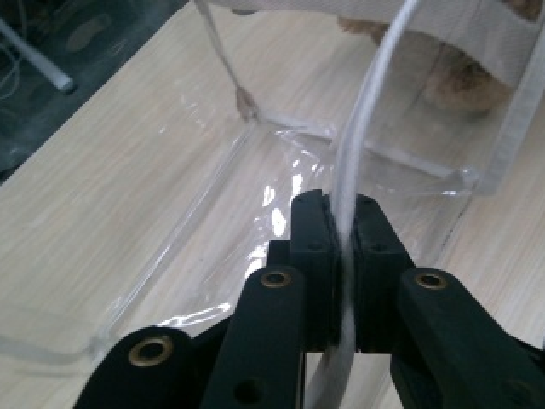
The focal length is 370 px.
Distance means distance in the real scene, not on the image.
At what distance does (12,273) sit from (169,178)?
16.9 cm

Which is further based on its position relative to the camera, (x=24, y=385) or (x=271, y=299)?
(x=24, y=385)

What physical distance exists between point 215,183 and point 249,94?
10.0 cm

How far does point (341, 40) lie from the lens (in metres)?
0.36

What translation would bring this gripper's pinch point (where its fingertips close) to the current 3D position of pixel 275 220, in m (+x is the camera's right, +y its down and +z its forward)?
(-0.016, 0.005, 0.184)

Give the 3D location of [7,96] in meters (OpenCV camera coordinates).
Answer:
(-1.147, -0.471, 1.694)

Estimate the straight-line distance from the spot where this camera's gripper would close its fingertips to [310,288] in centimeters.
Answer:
3.6

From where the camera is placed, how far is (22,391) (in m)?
0.30

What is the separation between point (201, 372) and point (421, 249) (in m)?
0.22

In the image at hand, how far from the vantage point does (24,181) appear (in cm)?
41.1

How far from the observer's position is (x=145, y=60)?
44.3 cm

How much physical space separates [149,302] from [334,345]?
249mm

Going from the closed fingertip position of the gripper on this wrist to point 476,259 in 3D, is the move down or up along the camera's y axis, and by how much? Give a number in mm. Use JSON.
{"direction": "down", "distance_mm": 30}

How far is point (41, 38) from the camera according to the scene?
6.038 feet

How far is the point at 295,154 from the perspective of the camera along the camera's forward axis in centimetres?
31.8

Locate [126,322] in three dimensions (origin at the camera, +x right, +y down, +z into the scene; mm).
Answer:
(-113, 93, 298)

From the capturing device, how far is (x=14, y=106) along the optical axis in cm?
164.5

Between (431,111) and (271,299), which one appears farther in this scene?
(431,111)

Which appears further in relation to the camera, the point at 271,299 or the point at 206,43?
the point at 206,43

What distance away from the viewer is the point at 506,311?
218mm

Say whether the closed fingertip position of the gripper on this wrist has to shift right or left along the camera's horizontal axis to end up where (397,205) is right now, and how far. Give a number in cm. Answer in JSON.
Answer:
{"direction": "right", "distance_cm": 7.5}

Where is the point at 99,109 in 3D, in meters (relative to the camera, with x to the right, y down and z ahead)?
(-0.191, -0.105, 0.427)

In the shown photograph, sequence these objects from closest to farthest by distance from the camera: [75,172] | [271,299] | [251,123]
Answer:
[271,299] → [251,123] → [75,172]

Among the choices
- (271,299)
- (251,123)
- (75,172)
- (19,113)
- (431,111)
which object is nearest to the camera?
(271,299)

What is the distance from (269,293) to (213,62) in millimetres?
382

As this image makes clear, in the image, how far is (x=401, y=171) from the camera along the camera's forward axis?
28.1cm

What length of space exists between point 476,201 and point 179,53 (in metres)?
0.35
